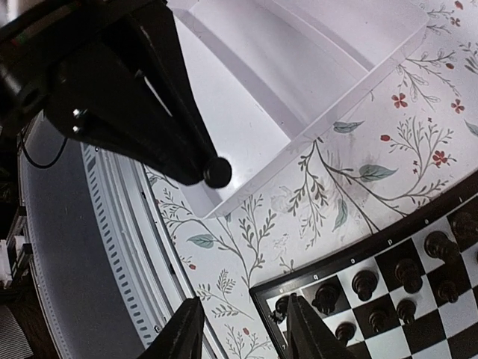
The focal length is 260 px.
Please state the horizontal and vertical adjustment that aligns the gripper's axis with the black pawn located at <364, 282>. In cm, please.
9 centimetres to the right; 5 centimetres down
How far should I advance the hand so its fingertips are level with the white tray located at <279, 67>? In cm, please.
~19 centimetres
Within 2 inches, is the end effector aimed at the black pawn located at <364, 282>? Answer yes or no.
No
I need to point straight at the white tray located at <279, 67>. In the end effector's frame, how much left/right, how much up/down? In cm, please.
4 centimetres to the right; 9 centimetres up
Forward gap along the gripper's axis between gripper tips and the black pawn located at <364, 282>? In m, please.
~0.05 metres
